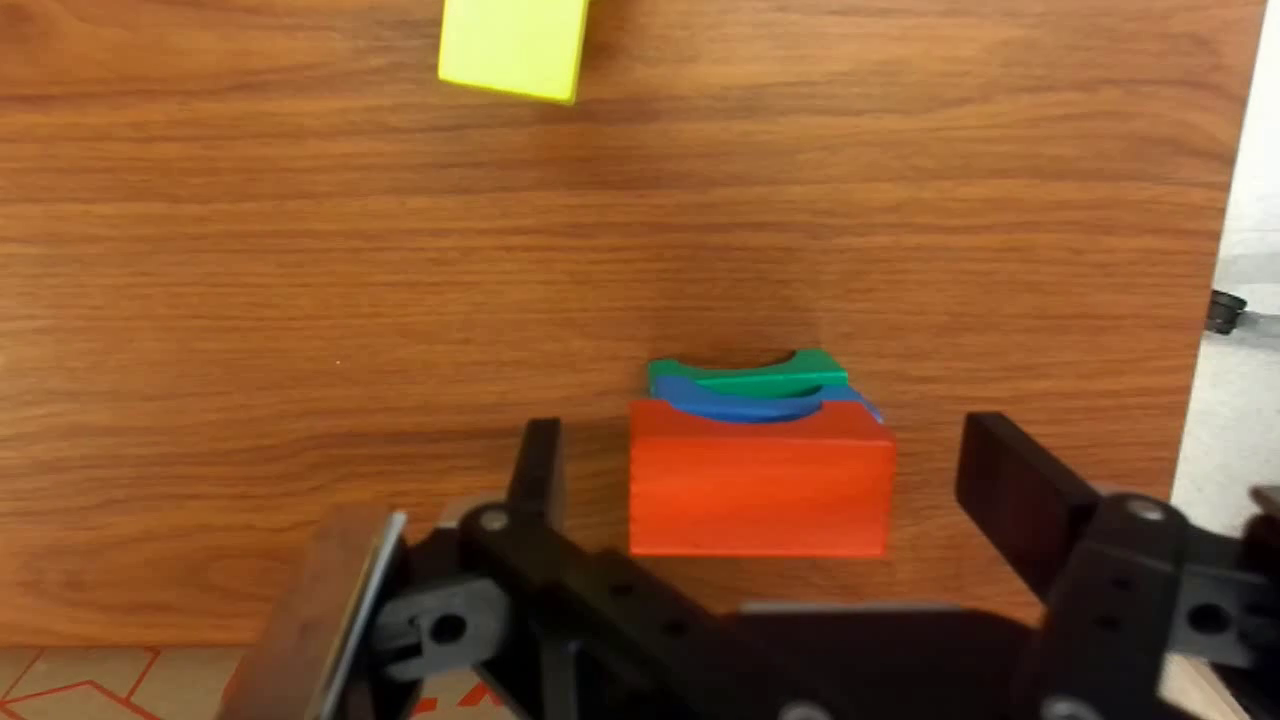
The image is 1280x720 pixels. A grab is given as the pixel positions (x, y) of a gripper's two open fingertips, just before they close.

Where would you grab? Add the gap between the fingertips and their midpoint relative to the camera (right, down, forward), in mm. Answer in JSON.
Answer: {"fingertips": [[735, 575], [764, 313]], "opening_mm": 78, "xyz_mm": [29, 24, 204]}

